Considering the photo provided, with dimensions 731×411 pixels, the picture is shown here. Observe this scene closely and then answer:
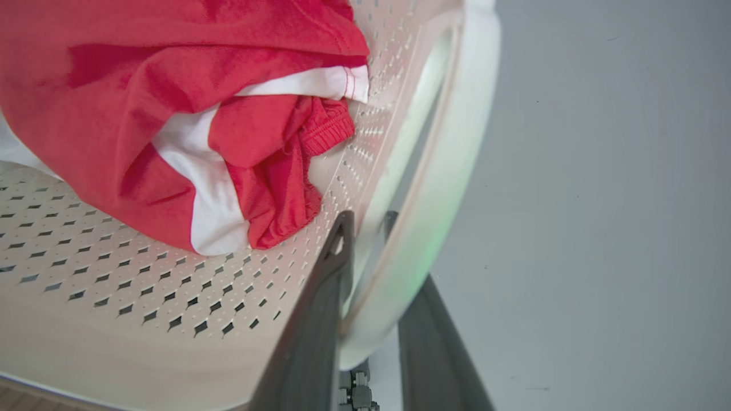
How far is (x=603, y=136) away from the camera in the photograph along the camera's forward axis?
1.375ft

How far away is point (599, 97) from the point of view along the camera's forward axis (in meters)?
0.416

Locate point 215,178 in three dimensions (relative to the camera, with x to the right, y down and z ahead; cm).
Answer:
(-9.3, -1.5, 17.7)

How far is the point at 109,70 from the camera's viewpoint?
0.148 m

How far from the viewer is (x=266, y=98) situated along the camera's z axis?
16.9 cm

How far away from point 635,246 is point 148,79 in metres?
0.613

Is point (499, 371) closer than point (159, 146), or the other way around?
point (159, 146)

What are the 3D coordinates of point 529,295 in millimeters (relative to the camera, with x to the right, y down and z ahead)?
(253, 142, 422)

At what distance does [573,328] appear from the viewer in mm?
430

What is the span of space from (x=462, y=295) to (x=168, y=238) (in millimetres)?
384

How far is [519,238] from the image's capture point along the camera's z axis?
16.25 inches

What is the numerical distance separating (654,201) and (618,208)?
6.4 cm

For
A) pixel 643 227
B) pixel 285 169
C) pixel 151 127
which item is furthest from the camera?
pixel 643 227

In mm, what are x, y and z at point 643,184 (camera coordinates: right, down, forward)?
(434, -28, 419)

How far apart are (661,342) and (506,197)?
379 mm

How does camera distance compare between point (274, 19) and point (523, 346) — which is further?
point (523, 346)

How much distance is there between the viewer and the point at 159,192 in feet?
0.532

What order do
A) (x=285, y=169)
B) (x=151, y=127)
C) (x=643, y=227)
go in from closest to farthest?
(x=151, y=127) < (x=285, y=169) < (x=643, y=227)

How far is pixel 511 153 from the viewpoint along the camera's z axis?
409 millimetres

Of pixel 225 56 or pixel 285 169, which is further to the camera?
pixel 285 169

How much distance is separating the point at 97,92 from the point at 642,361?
75.3 cm

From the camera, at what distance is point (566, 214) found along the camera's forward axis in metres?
0.415

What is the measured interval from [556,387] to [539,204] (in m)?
0.303
